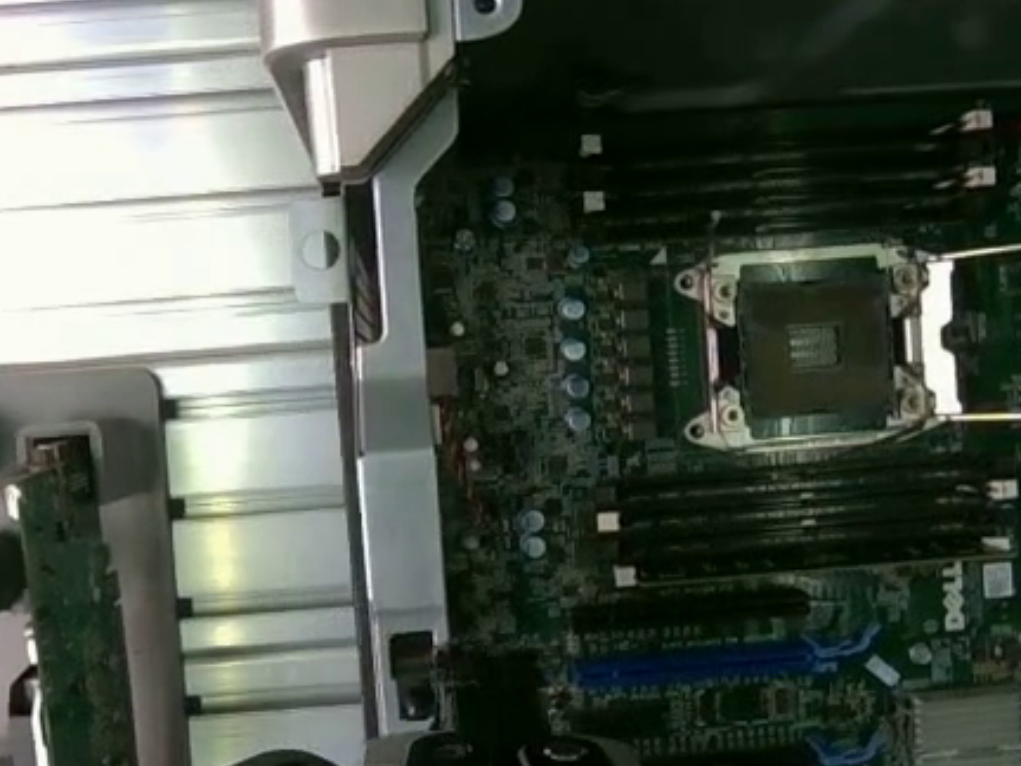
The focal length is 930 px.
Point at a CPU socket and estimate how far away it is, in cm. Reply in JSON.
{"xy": [811, 329], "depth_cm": 34.9}
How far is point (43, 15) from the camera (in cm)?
36.1
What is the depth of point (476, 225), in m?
0.347
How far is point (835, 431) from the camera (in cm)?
35.1
